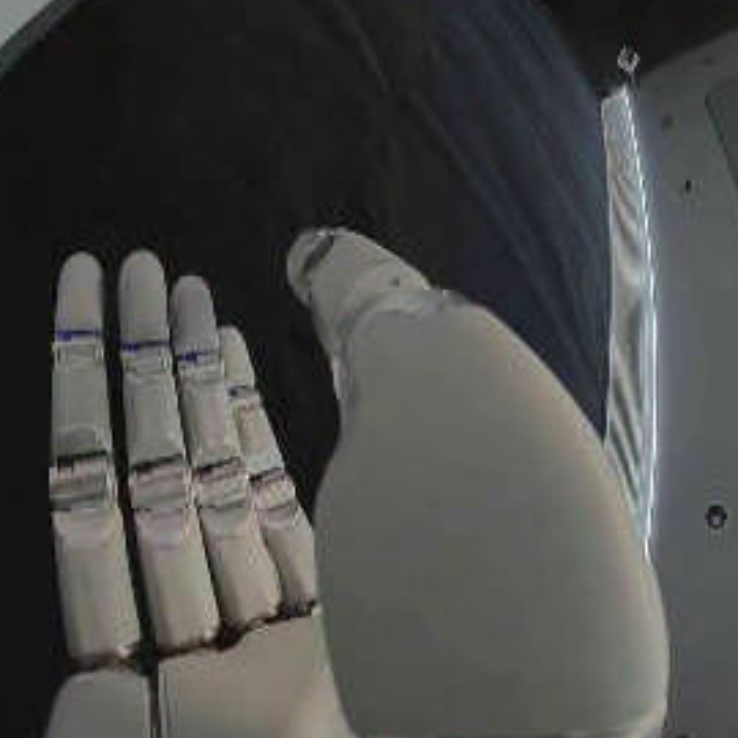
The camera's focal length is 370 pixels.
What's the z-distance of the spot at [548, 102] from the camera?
Estimated at 137.6 centimetres.
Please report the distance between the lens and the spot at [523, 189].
Approximately 111.1 centimetres.
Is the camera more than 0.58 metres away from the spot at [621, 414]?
Yes
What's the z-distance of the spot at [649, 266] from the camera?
It's roughly 144.6 centimetres from the lens.
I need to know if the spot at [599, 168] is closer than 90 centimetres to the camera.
No
